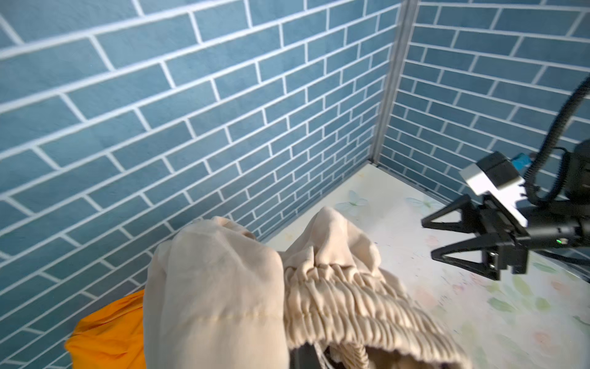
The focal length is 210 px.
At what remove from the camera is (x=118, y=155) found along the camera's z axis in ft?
1.03

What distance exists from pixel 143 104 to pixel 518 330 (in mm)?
866

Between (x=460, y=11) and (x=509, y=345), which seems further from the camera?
(x=460, y=11)

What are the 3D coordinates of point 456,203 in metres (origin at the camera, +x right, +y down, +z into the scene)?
(0.270, 0.005, 0.330)

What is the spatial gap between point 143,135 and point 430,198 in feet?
2.83

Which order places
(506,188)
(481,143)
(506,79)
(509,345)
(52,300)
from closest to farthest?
(506,188), (52,300), (509,345), (506,79), (481,143)

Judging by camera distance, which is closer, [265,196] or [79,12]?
[79,12]

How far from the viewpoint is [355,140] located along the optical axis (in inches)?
30.06

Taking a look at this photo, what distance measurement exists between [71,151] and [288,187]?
470 millimetres

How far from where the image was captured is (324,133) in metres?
0.63

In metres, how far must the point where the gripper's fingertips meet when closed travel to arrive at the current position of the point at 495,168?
0.33

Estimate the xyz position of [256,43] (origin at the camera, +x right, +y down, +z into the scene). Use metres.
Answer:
(-0.053, -0.253, 0.356)

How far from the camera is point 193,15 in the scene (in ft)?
0.94

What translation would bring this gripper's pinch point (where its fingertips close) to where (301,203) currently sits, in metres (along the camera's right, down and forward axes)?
(0.050, -0.037, 0.649)

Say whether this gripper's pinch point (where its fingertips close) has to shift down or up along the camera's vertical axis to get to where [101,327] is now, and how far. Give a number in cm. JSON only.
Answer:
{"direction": "down", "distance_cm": 20.2}

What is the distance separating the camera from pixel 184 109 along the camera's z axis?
13.31 inches

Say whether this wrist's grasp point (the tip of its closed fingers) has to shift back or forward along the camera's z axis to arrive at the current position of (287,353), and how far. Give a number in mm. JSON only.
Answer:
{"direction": "back", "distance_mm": 25}

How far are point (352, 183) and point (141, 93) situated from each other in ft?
2.34

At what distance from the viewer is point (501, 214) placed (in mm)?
276

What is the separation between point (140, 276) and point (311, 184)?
0.53 m

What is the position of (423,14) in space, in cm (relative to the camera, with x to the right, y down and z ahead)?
(37.4, -47.6, 56.8)

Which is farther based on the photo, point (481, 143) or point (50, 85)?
point (481, 143)

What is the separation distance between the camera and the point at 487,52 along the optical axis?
1.676ft

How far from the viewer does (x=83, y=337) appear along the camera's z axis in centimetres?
42.7

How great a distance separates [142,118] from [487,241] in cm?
51.0

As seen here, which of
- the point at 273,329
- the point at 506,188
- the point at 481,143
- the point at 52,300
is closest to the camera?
the point at 273,329

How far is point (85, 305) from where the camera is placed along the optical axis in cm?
40.5
